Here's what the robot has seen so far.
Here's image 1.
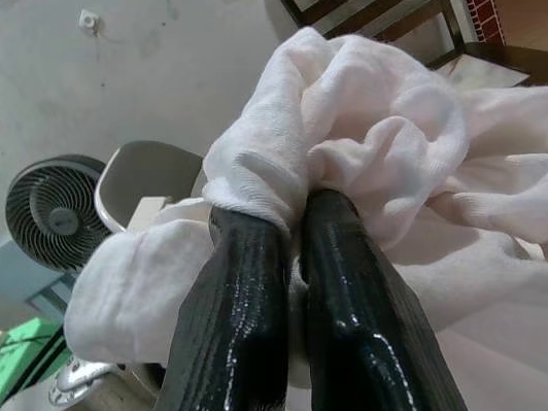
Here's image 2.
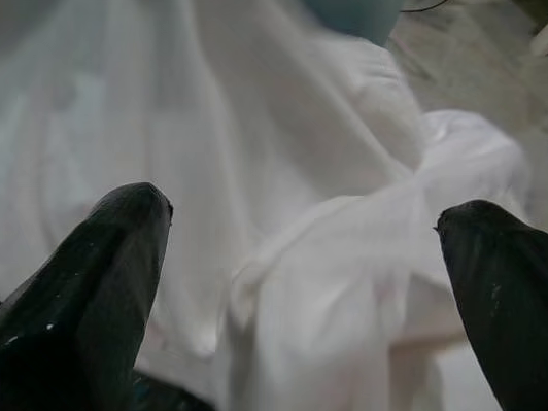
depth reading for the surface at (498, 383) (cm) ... 7.7
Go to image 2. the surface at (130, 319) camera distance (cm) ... 7.6
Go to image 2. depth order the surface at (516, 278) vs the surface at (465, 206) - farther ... surface at (465, 206)
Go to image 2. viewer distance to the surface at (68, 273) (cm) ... 6.4
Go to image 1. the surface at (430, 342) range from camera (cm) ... 6.2
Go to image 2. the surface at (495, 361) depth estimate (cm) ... 7.8
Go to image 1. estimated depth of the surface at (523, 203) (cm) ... 11.2
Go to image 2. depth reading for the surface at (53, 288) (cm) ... 6.2
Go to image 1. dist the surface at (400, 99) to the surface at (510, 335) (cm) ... 6.5
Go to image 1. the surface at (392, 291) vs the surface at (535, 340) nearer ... surface at (392, 291)
